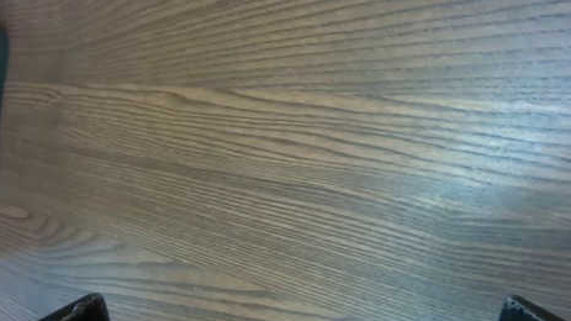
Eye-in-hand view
Need the farther of the spot at pixel <569, 225> and the spot at pixel <385, 26> from the camera.
A) the spot at pixel <569, 225>
B) the spot at pixel <385, 26>
B
Is the gap between the camera and the spot at pixel <127, 233> smaller than 20cm?
A) Yes
B) No
B
Camera-to-spot at pixel <82, 30> range?
A) 18.1cm
B) 29.2cm
C) 11.3cm
D) 47.0cm
D
